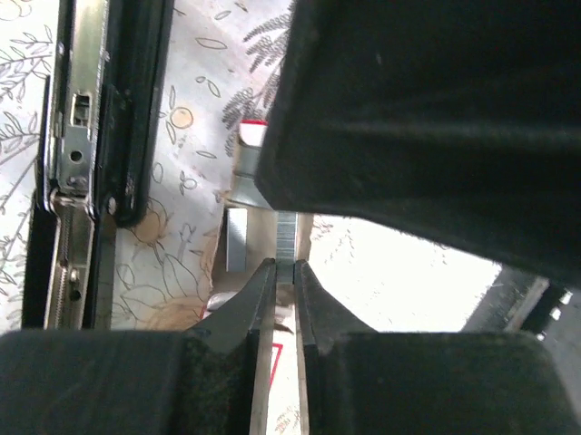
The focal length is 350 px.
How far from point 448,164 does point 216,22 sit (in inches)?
5.35

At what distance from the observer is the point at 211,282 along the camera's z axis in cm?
14.7

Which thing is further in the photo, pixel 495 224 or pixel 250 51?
pixel 250 51

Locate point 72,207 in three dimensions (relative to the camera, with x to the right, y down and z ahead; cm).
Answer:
(-7.6, -0.5, 12.1)

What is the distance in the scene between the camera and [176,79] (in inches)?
5.88

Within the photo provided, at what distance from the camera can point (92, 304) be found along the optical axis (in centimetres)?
12.2

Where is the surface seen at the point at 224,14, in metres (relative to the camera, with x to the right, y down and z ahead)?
(-0.030, -0.091, 0.152)

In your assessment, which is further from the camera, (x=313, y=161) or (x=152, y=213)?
(x=152, y=213)

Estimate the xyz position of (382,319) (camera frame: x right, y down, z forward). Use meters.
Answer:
(0.043, 0.047, 0.169)

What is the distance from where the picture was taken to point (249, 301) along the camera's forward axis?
0.098 m

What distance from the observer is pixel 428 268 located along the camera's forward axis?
0.566ft

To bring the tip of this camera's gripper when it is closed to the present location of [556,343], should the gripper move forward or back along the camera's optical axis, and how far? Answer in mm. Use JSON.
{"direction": "forward", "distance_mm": 35}

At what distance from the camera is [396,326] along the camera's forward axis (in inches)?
6.72

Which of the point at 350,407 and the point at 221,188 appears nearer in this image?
the point at 350,407

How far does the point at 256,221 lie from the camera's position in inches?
5.83

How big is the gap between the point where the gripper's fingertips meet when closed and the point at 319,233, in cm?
2.5

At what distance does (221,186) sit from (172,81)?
0.160ft

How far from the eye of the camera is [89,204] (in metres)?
0.119

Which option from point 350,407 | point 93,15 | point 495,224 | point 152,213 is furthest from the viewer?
point 152,213

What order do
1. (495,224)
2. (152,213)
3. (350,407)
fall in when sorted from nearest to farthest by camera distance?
(350,407), (495,224), (152,213)

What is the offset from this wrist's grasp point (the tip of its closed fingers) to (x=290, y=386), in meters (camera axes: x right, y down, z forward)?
(0.003, 0.057, 0.013)

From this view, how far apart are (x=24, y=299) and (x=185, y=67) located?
0.108 m

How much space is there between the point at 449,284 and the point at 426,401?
0.524ft

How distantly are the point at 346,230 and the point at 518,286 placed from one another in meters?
0.116

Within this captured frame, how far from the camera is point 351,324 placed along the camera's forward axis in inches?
3.21

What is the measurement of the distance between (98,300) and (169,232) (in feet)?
0.128

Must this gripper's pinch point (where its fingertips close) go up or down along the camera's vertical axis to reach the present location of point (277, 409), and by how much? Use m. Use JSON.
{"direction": "down", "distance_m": 0.068}
